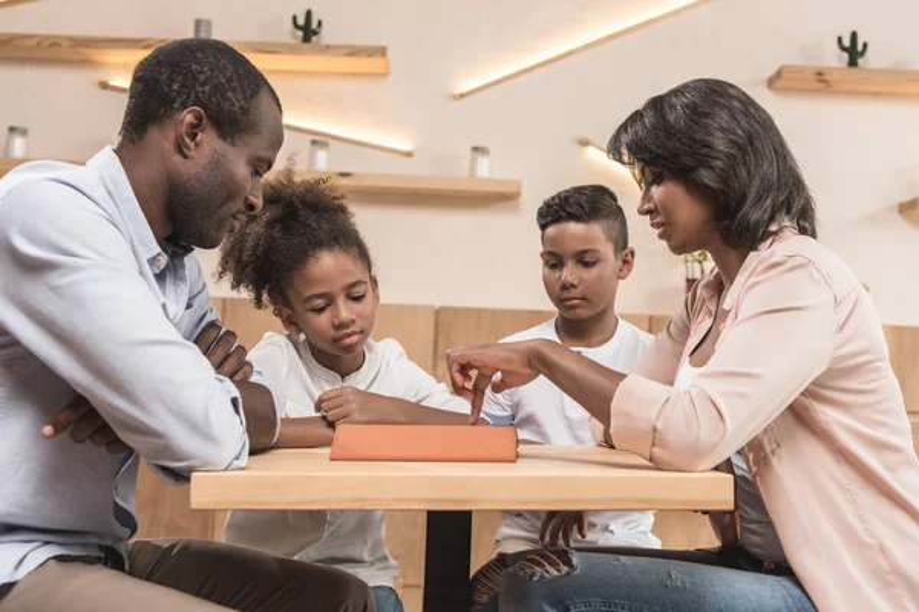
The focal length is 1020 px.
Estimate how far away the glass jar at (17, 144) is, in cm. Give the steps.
Opposite edges: (16, 125), (16, 158)
Physical span ≈ 14.0 cm
Apparent span = 158 − 125 = 33 px
Depth = focal length × physical span / apparent span = 1020 × 14.0 / 33 = 432.7 cm
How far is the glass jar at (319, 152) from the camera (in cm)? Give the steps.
Opposite edges: (319, 138), (317, 171)
Physical span ≈ 13.7 cm
Apparent span = √((319 − 317)² + (171 − 138)²) = 33 px
Depth = focal length × physical span / apparent span = 1020 × 13.7 / 33 = 423.5 cm
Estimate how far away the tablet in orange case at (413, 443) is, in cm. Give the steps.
Opposite edges: (331, 442), (518, 444)
Physical span ≈ 25.9 cm
Apparent span = √((518 − 331)² + (444 − 442)²) = 187 px
Depth = focal length × physical span / apparent span = 1020 × 25.9 / 187 = 141.3 cm
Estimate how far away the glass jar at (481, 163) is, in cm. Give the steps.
Opposite edges: (480, 145), (479, 177)
Physical span ≈ 13.6 cm
Apparent span = √((480 − 479)² + (177 − 145)²) = 32 px
Depth = focal length × physical span / apparent span = 1020 × 13.6 / 32 = 433.5 cm
